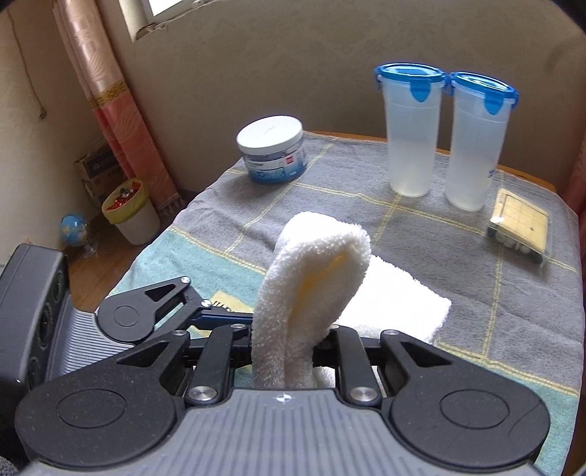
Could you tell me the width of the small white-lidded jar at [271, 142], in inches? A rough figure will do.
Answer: It's about 4 in across.
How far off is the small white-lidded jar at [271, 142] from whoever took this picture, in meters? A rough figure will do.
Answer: I'd estimate 0.36 m.
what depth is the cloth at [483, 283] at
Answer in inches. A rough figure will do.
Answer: 9 in.
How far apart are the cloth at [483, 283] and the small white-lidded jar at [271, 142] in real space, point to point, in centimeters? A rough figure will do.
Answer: I get 32 cm.
